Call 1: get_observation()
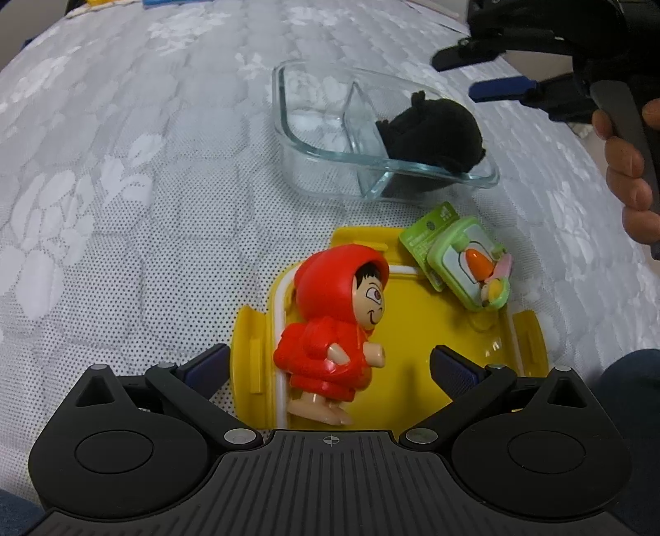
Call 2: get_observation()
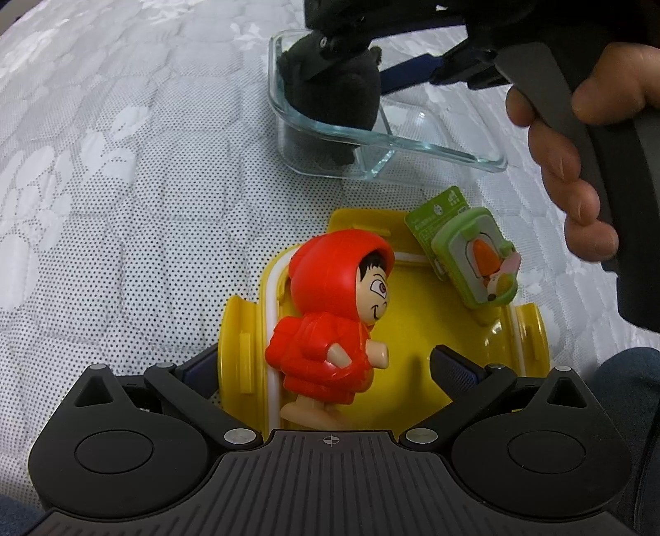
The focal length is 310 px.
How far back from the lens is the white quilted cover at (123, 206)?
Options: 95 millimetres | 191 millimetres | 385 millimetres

191 millimetres

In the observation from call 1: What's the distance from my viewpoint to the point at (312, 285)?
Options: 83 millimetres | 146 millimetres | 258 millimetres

146 millimetres

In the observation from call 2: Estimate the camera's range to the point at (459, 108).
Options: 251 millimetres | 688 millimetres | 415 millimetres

415 millimetres

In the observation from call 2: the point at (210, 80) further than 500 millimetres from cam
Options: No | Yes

No

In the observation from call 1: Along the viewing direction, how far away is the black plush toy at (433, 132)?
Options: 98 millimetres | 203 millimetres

203 millimetres

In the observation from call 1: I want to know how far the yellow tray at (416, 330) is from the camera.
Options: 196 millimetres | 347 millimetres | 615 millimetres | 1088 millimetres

196 millimetres

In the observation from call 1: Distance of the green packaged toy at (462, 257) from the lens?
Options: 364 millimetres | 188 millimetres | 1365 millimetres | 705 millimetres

188 millimetres

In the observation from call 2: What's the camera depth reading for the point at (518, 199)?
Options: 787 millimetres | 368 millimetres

368 millimetres

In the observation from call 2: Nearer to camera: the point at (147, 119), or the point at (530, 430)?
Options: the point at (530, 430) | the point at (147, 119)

the point at (530, 430)

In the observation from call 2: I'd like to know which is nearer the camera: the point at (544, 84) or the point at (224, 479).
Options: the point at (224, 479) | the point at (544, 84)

the point at (224, 479)

